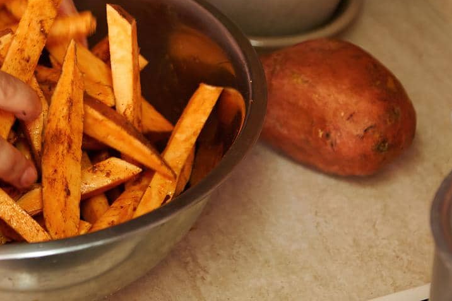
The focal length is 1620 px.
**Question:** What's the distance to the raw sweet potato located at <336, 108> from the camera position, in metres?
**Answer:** 0.941 m

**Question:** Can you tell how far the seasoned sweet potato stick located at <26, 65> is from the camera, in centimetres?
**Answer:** 91.2 cm

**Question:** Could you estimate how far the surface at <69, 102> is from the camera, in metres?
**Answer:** 0.883 m

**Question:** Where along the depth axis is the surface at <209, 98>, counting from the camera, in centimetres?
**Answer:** 90.5 cm

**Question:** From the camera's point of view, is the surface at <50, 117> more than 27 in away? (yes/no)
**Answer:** yes

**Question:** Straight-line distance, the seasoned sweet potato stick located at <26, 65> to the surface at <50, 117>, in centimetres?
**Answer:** 3.9 cm

